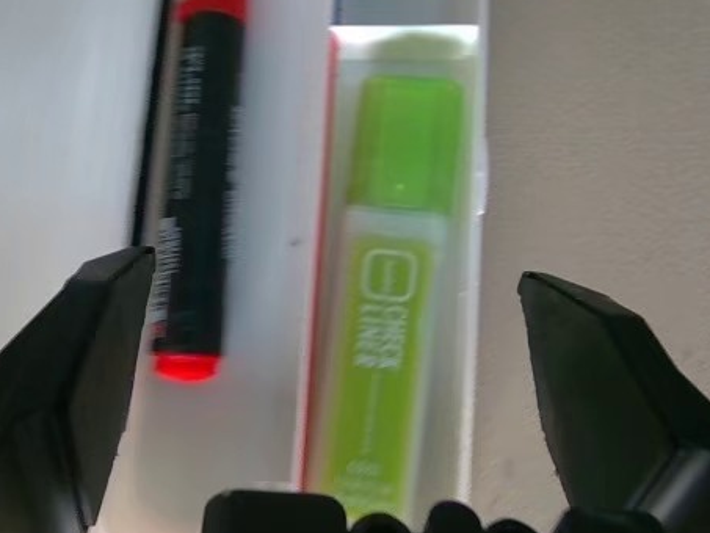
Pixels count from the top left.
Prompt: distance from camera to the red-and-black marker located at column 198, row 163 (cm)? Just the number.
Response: 15.3

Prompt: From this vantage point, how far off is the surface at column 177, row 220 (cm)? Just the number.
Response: 15.0

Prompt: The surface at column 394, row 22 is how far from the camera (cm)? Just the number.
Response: 16.7

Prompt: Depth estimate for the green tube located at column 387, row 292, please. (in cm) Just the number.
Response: 14.4

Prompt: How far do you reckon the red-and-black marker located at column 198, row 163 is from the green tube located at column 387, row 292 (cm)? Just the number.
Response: 5.7

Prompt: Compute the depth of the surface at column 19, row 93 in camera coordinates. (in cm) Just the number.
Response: 13.3

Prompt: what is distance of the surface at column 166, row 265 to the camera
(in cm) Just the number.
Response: 14.8

